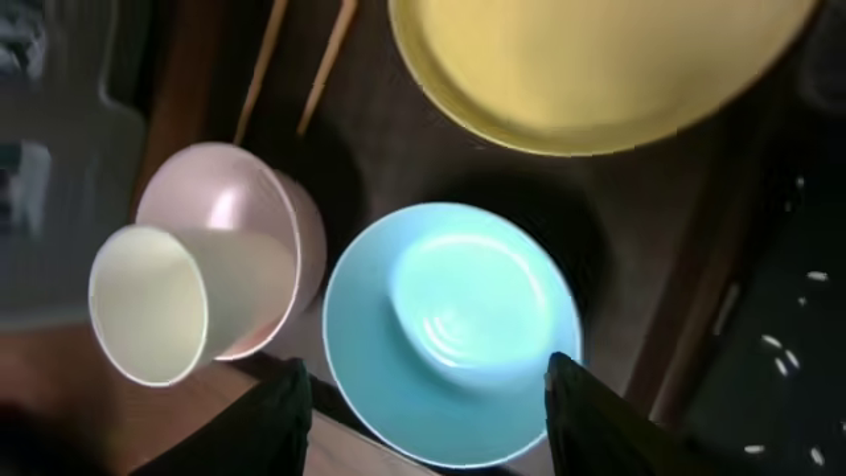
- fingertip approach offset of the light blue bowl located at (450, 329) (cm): 12.2
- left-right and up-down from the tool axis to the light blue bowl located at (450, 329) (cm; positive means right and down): [1.6, 7.4]
